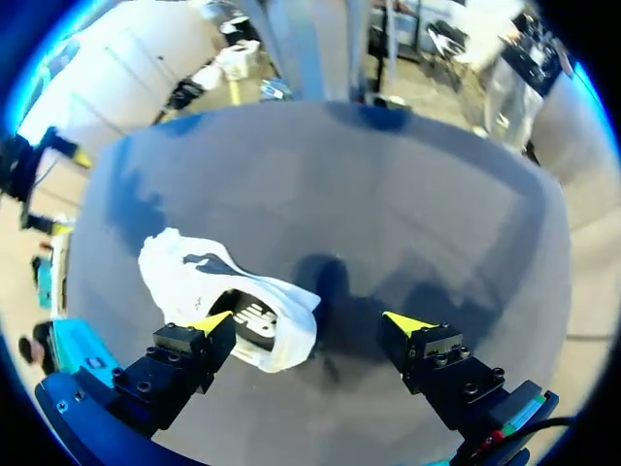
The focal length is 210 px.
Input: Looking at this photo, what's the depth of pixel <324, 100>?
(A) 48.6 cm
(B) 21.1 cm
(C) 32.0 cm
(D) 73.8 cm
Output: C
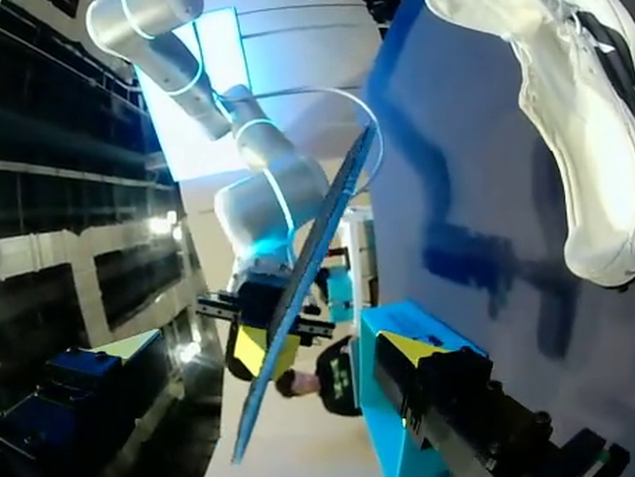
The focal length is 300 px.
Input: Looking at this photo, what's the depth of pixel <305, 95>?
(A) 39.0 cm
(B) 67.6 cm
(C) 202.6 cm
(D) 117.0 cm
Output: C
